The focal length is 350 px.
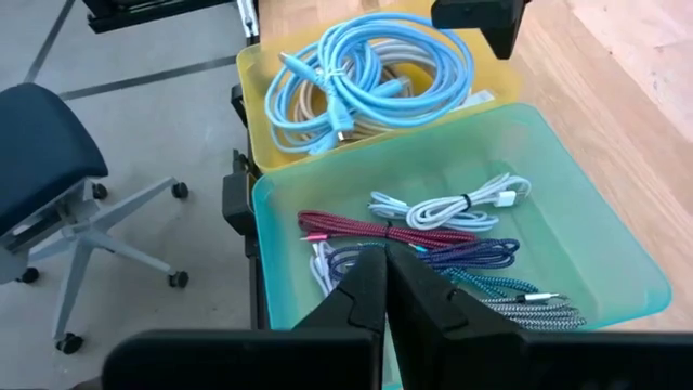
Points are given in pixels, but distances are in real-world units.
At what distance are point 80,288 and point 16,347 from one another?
0.252m

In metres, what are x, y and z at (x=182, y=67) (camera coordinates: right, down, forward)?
(-0.916, -0.712, 1.915)

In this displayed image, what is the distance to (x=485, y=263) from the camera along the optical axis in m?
0.286

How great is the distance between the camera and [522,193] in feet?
1.057

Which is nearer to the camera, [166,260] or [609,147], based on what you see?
[609,147]

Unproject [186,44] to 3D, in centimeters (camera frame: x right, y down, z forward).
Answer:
(-94.6, -88.8, 202.9)

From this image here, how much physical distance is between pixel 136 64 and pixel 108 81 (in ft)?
0.594

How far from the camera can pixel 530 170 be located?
34.0 centimetres

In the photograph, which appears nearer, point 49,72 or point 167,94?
point 167,94

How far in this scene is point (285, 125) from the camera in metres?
0.344

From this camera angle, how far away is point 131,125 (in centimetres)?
172.7

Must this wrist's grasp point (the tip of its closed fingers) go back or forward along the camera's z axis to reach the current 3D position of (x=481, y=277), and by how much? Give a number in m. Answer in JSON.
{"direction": "forward", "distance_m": 0.179}

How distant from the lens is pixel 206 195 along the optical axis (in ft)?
4.684

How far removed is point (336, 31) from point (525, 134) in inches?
8.26

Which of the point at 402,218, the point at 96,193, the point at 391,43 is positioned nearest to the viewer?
the point at 402,218

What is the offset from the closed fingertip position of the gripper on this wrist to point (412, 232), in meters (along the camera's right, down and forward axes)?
(0.046, 0.013, 0.200)

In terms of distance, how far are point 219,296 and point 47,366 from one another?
23.96 inches

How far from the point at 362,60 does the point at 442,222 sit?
0.180m

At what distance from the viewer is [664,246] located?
289 mm

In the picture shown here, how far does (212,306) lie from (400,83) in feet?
3.612

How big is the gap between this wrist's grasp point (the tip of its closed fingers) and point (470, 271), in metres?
0.212

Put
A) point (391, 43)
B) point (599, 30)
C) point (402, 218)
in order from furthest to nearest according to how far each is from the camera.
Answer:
point (599, 30) → point (391, 43) → point (402, 218)

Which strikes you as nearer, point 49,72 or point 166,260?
point 166,260

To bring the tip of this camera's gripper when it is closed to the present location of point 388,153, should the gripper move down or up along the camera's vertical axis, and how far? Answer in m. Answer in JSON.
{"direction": "up", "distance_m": 0.058}

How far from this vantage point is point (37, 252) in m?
1.266

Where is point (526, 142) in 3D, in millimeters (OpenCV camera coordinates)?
(170, -51, 329)

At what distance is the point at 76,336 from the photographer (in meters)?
1.166
